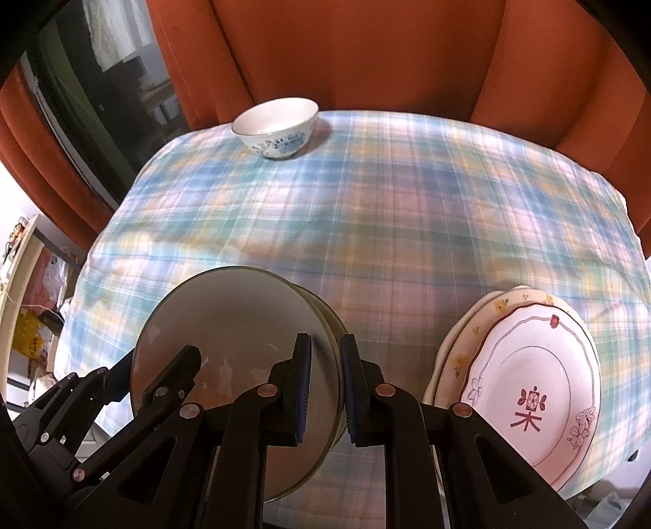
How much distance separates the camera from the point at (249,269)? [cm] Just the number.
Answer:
13.0
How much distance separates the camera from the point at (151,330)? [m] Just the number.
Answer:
0.122
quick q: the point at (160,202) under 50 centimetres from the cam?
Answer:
yes
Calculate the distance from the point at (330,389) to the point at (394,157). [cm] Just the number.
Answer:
32.7
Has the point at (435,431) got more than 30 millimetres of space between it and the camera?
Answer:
yes
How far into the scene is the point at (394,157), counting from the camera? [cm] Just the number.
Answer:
32.1
